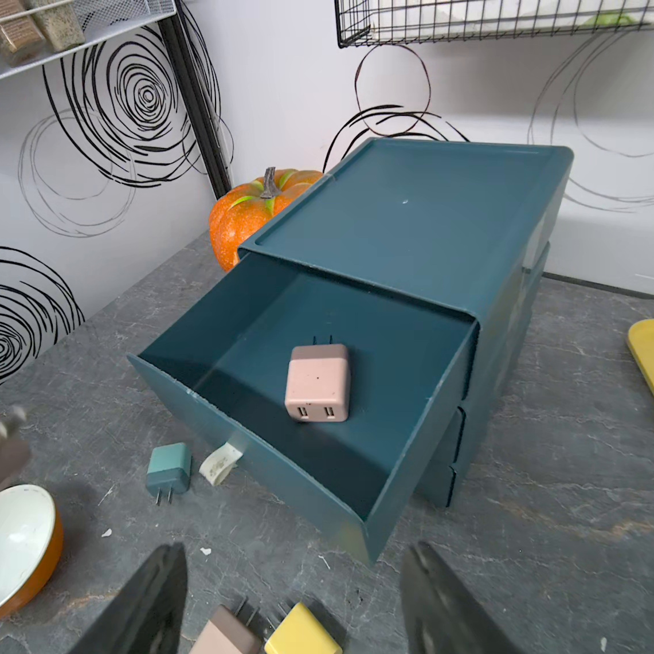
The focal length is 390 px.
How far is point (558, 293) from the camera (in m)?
0.510
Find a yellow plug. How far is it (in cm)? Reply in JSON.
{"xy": [301, 650], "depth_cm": 28.4}
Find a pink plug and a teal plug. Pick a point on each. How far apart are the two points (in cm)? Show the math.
Pink plug: at (317, 390), depth ≈ 25.0 cm
Teal plug: at (172, 459), depth ≈ 42.4 cm
Gap across the image ≈ 17.4 cm
Depth gap = 42.4 - 25.0 = 17.4 cm
Total distance = √(gap across the image² + depth gap²) = √(17.4² + 17.4²) = 24.6 cm
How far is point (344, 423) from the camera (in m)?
0.260
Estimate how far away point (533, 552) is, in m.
0.320
